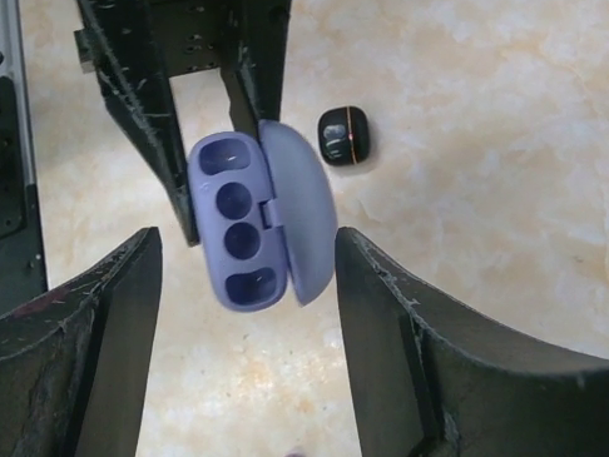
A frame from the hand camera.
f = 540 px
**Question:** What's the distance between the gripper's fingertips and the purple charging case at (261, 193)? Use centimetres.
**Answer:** 4.0 centimeters.

